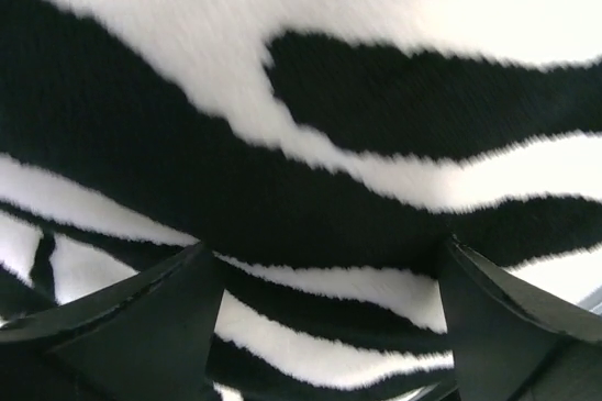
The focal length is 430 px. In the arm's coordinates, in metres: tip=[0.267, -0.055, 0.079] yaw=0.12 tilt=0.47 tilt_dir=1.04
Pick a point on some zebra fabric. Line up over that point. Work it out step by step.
Zebra fabric: pixel (315, 102)
Going straight down, the gripper lands at: (334, 245)
Gap right in the image ≈ -0.008 m
Gap up in the image ≈ 0.056 m
Image right, in the arm's axes = (cos(yaw), sin(yaw)) = (cos(0.12), sin(0.12)) = (0.993, 0.120)
Image up, in the arm's axes = (-sin(yaw), cos(yaw)) = (-0.120, 0.993)
Move = gap right * image right + gap up * image up = -0.008 * (0.993, 0.120) + 0.056 * (-0.120, 0.993) = (-0.015, 0.055) m
New position = tip + move = (0.267, -0.055) + (-0.015, 0.055) = (0.252, 0.000) m
Distance to move = sqrt((-0.015)^2 + 0.055^2) = 0.057 m
Lined up before moving (within 0.02 m)? 0.057 >= 0.02, so no
